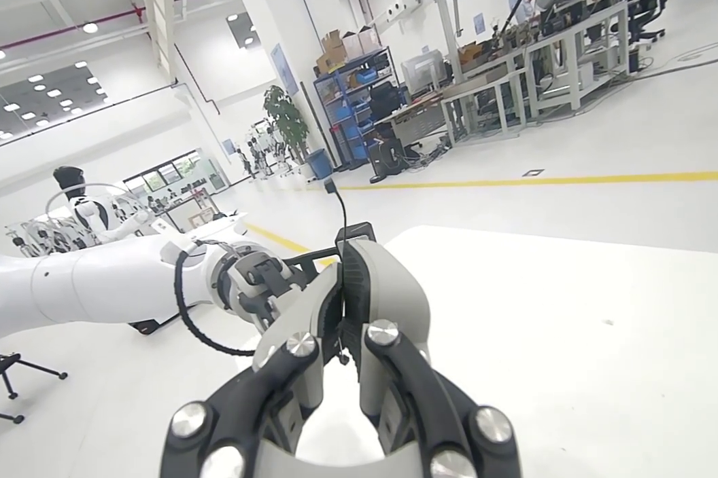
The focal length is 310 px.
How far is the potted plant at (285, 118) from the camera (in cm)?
518.3
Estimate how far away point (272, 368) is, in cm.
8.0
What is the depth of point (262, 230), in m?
4.170
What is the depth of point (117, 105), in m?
5.905
